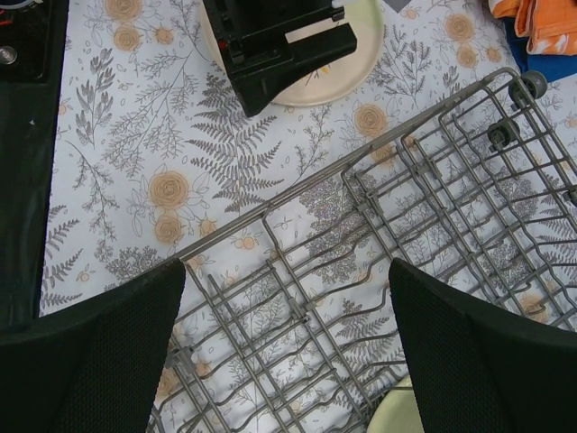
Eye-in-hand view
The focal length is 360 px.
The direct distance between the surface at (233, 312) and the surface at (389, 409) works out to 17.9 cm.
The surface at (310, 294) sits 36.9 cm from the camera.
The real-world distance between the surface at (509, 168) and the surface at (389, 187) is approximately 13.4 cm.
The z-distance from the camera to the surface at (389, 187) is 39.9 cm.
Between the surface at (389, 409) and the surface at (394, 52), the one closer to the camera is the surface at (389, 409).
